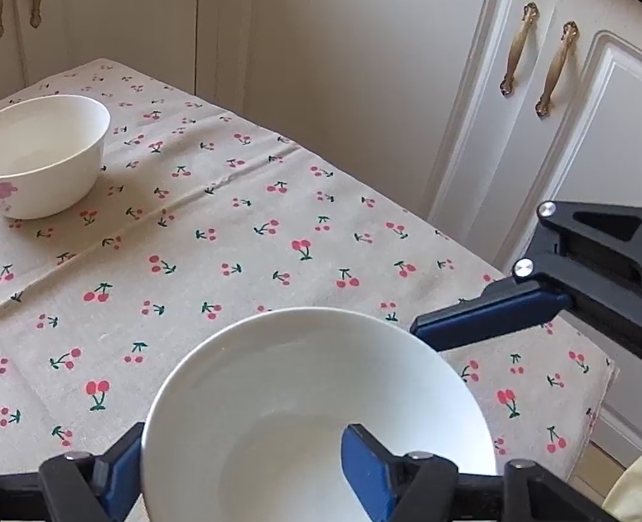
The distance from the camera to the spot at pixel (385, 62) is 70.0 centimeters.
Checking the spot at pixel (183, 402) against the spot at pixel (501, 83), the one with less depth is the spot at pixel (183, 402).
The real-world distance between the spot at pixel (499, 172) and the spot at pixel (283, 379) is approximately 60.6 centimeters.
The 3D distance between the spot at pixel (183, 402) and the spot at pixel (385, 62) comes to 68.5 centimeters.
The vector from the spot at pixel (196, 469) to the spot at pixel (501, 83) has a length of 63.9 centimeters.
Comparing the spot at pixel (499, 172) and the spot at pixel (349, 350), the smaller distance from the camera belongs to the spot at pixel (349, 350).
